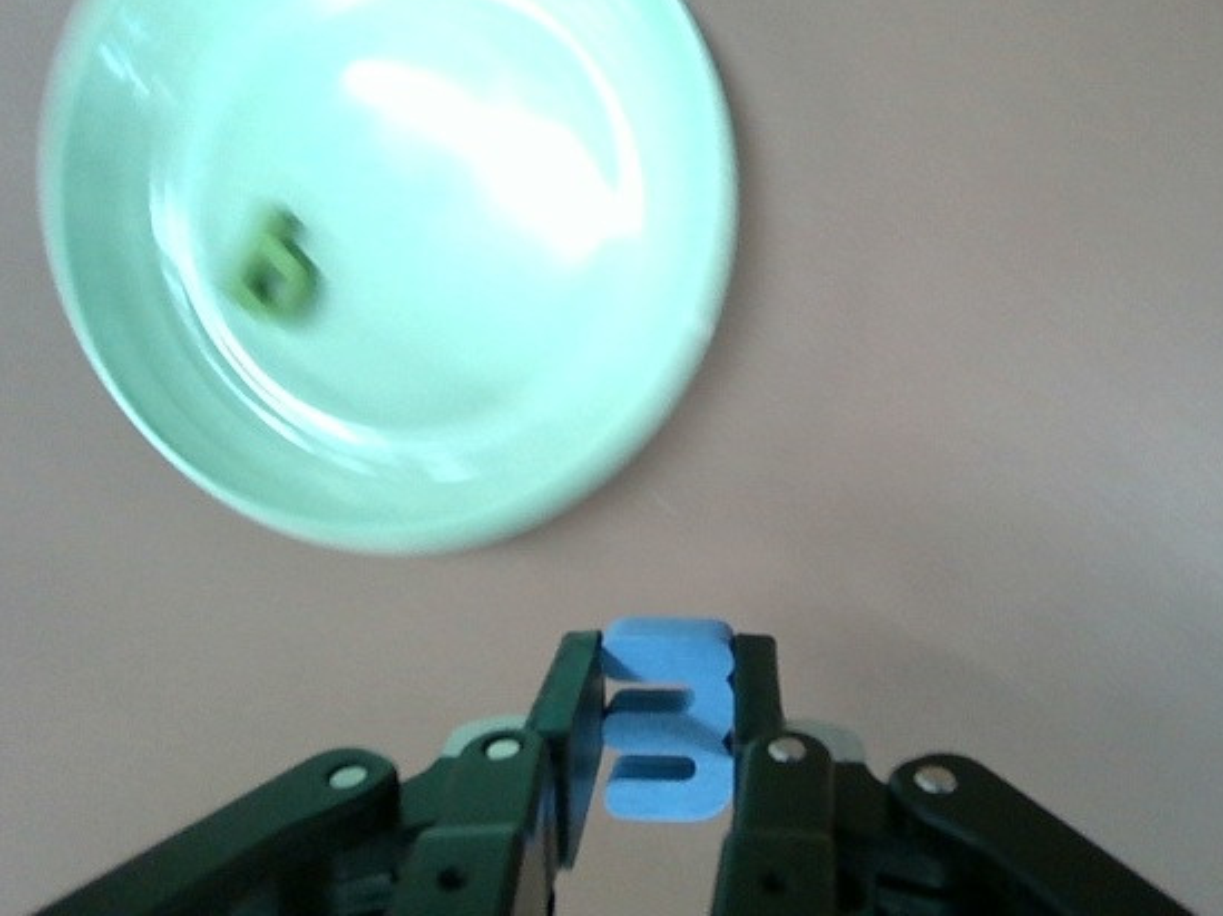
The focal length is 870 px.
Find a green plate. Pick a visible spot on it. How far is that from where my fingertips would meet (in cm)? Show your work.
Where the fingertips would meet: at (665, 717), depth ≈ 16.4 cm
Green plate: at (388, 181), depth ≈ 26.1 cm
Ahead = object depth - fingertip depth = 26.1 - 16.4 = 9.7 cm
Right of the fingertips ≈ -9.0 cm
Down from the fingertips ≈ -12.6 cm
Total distance = √(ahead² + right² + down²) = √(9.7² + (-9.0)² + (-12.6)²) = 18.3 cm
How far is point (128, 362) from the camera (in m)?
0.254
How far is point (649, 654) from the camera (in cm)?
14.9
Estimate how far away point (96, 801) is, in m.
0.285
